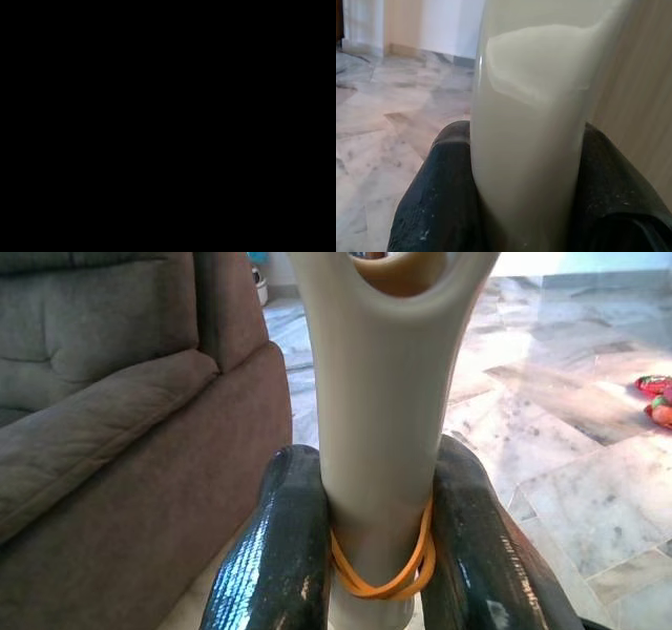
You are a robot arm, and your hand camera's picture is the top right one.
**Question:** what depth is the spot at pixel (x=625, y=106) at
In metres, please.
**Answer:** 0.609m

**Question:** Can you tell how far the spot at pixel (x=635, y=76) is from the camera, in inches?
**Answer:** 23.0in

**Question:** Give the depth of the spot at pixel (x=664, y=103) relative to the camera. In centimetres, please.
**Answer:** 59.7cm

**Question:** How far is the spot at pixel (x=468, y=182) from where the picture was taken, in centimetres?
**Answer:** 6.5cm

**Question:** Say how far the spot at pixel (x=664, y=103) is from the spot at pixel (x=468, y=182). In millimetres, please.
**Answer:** 608mm

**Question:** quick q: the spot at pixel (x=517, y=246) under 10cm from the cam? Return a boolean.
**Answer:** true

